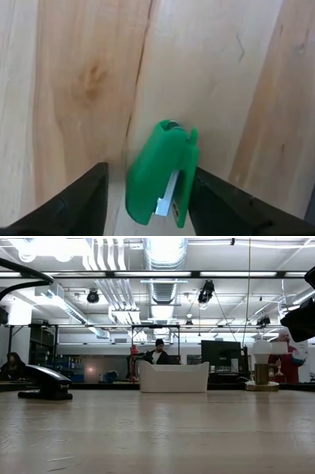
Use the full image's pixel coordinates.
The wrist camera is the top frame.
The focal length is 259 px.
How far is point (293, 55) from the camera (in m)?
0.105
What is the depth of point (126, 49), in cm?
10.2
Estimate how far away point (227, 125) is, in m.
0.112
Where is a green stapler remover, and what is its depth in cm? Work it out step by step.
Location: (161, 175)
Edges: (153, 214), (172, 120)
Size in pixels = sqrt((172 - 153)**2 + (214 - 120)**2) = 96 px
True size ~ 4.0 cm
Distance from the camera = focal length * true size / size in pixels = 259 * 4.0 / 96 = 10.8 cm
